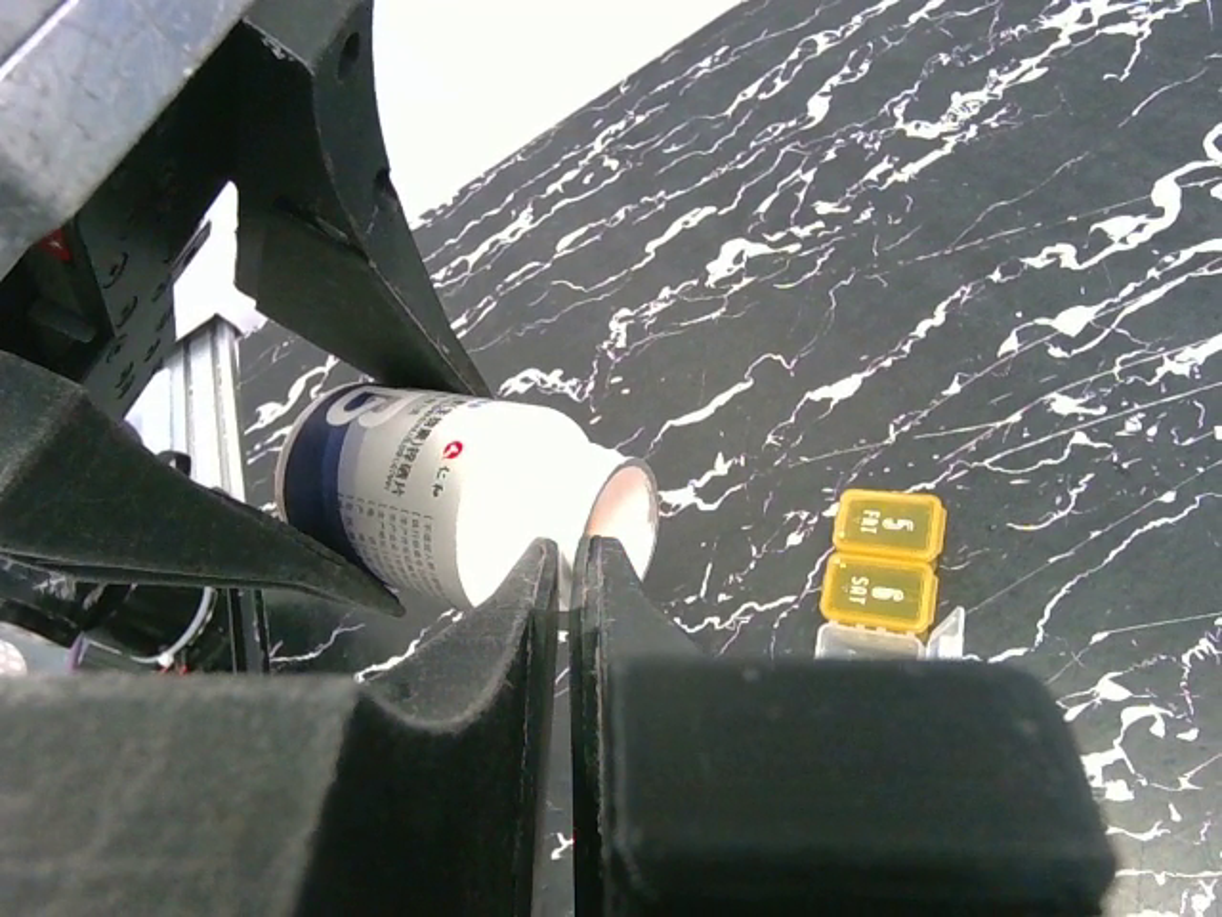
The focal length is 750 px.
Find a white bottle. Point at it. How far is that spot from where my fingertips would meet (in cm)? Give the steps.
Where the fingertips would meet: pixel (571, 550), depth ≈ 14.9 cm
White bottle: pixel (430, 488), depth ≈ 15.7 cm
Forward = object depth - fingertip depth = 15.7 - 14.9 = 0.8 cm
Right of the fingertips ≈ -3.0 cm
Down from the fingertips ≈ -1.2 cm
Straight-line distance = √(forward² + right² + down²) = √(0.8² + (-3.0)² + (-1.2)²) = 3.3 cm
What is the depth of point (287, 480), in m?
0.179
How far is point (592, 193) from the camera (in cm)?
54.7
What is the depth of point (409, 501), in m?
0.159
